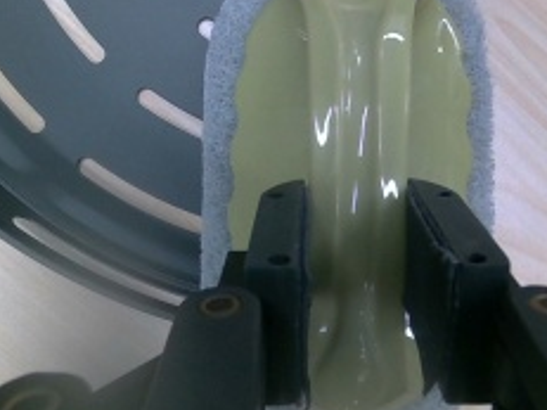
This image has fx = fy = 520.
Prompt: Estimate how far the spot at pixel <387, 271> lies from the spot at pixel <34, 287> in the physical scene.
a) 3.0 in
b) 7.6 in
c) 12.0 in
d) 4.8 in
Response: b

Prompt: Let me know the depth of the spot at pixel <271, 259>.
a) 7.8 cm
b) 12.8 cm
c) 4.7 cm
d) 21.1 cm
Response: a

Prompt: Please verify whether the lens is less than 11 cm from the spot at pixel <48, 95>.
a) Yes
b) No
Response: b

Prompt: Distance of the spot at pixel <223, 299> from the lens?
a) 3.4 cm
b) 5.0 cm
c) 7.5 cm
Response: c

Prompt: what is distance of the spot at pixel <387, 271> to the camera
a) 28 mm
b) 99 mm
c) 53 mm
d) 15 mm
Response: b

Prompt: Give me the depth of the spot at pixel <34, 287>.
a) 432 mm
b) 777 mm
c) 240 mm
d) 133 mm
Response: c

